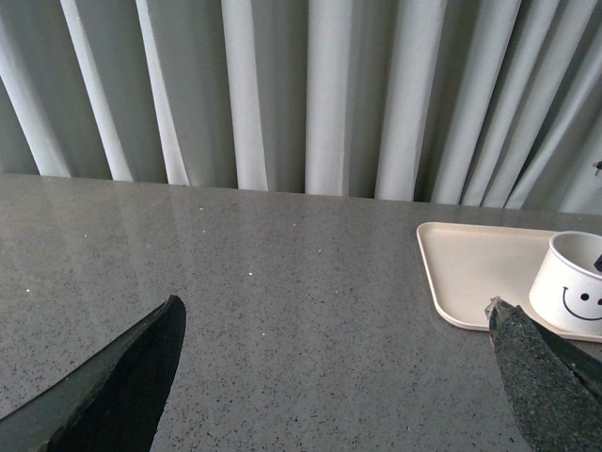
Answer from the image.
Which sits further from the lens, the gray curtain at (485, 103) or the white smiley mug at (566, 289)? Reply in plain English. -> The gray curtain, I'd say.
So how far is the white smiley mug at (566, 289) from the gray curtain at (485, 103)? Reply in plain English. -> Looks like 12.1 inches.
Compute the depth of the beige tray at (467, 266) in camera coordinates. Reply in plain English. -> Depth: 20.4 inches.
